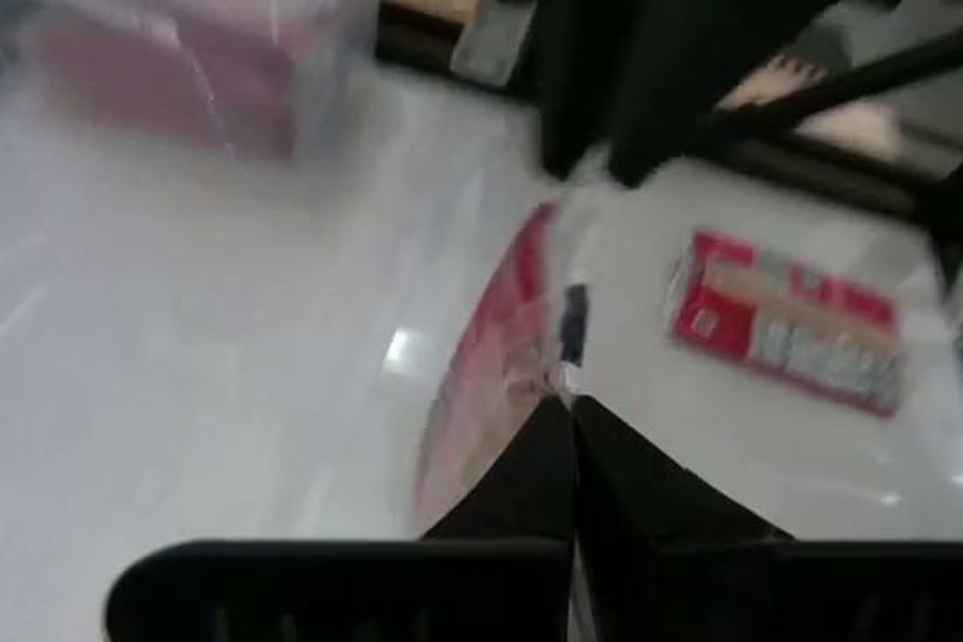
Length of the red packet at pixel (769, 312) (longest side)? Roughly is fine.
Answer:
It's about 17 cm long.
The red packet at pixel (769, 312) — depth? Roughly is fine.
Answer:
About 40 cm.
